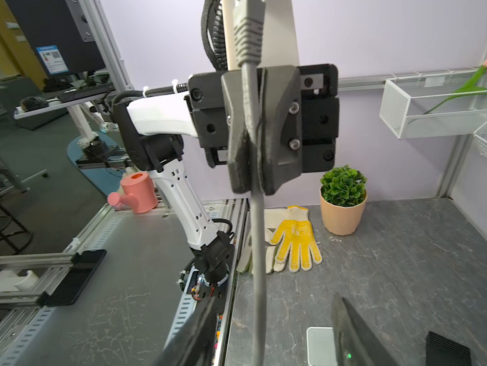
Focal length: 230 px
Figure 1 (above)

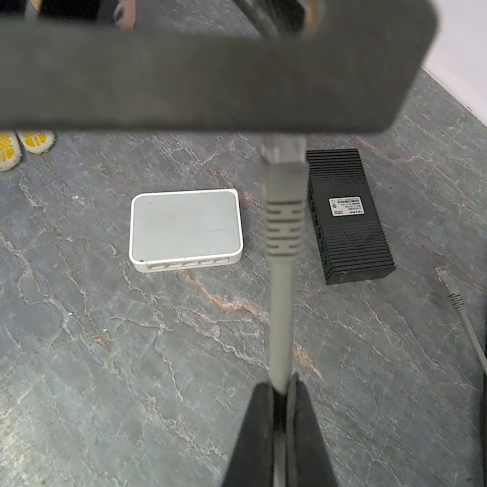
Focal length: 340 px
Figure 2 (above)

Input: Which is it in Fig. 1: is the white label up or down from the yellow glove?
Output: up
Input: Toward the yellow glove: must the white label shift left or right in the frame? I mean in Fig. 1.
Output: right
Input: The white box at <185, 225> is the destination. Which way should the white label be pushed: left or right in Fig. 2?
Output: left
